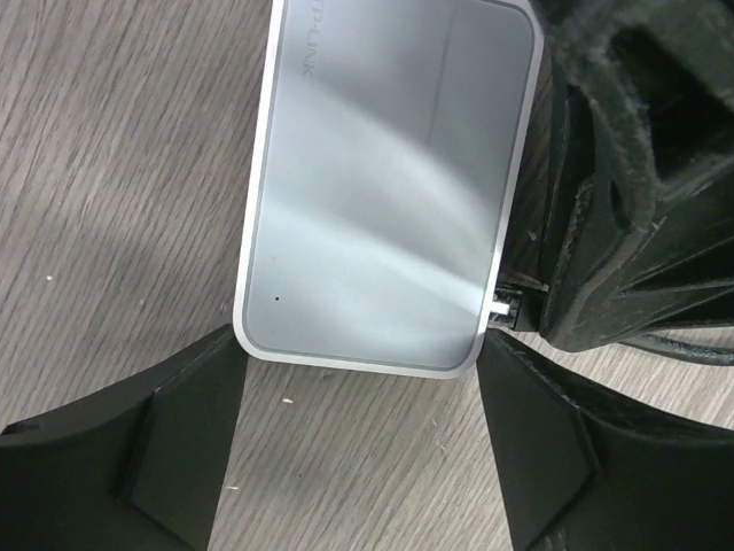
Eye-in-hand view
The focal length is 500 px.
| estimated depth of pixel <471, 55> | 12.4 cm. |
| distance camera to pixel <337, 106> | 12.2 cm. |
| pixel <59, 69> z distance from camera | 13.3 cm. |
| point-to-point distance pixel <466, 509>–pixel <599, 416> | 11.3 cm. |
